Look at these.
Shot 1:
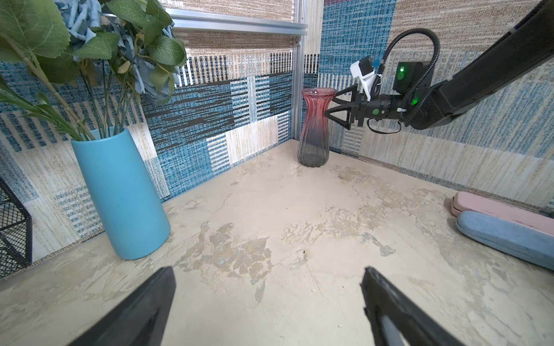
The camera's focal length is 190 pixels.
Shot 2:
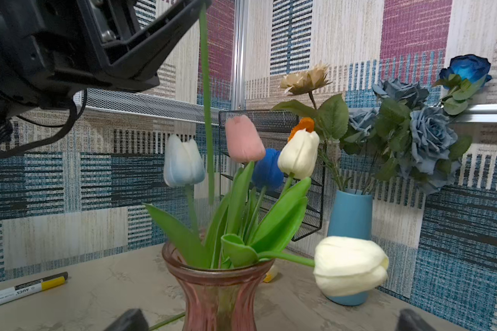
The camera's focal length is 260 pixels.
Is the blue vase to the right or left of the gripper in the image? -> Right
